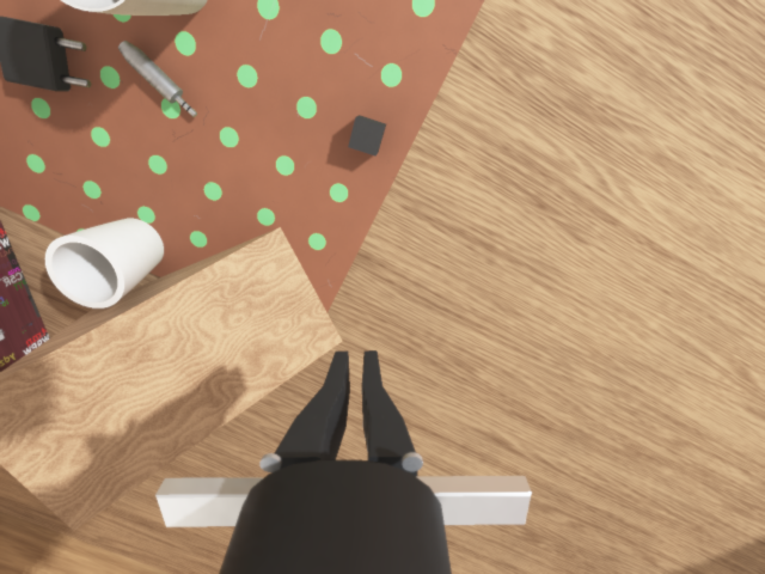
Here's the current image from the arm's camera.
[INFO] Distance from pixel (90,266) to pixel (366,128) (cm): 20
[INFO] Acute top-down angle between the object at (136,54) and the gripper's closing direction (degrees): 47
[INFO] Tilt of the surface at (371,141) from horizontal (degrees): 0
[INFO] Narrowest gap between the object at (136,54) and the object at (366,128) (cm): 9
